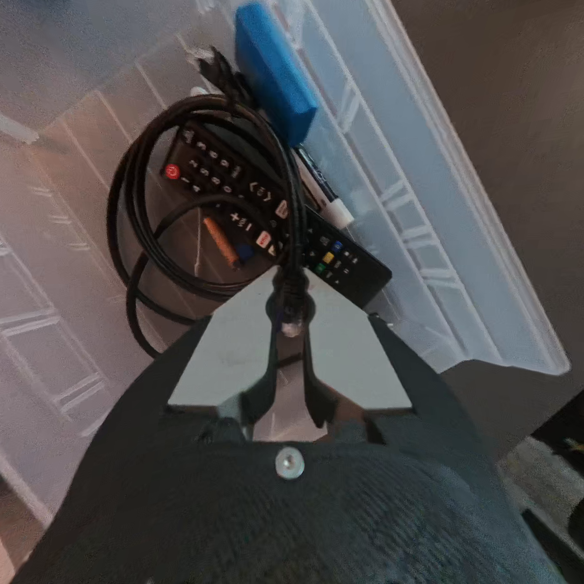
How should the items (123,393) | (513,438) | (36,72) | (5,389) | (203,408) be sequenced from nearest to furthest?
(203,408) < (5,389) < (123,393) < (36,72) < (513,438)

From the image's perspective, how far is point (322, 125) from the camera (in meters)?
0.14

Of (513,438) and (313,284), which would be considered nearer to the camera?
(313,284)

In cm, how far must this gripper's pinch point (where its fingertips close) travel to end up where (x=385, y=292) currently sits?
8.0

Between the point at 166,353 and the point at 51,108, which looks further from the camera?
the point at 51,108

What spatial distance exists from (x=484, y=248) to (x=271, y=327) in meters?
0.08

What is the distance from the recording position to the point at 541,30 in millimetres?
165

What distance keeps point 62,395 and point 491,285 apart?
207 mm

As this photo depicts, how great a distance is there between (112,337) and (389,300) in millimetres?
199

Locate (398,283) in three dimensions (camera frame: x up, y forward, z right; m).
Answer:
(0.006, 0.166, 0.072)

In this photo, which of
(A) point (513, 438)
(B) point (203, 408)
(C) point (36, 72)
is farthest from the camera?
(A) point (513, 438)

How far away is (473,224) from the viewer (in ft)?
0.29

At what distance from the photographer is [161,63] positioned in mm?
173

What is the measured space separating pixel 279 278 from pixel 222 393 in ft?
0.22

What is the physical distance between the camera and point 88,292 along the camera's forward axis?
0.553 feet

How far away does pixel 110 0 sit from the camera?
0.17 m

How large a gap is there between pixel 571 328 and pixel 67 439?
1.108 feet

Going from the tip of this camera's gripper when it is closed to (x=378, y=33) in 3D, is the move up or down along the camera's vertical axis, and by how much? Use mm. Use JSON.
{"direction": "up", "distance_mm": 70}

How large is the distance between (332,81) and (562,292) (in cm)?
22.5

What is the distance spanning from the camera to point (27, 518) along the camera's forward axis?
0.22 metres

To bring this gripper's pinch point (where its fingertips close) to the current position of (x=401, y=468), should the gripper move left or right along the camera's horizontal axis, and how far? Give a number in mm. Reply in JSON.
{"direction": "right", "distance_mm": 22}

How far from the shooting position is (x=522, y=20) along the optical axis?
0.538 feet

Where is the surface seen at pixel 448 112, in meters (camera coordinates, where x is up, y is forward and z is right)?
(0.127, 0.173, 0.111)

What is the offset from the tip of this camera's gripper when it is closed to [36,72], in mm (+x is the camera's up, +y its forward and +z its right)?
(143, 23, -183)

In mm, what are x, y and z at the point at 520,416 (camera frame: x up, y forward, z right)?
(-102, 201, 187)

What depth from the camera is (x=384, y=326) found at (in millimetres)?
91

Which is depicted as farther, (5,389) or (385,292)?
(385,292)
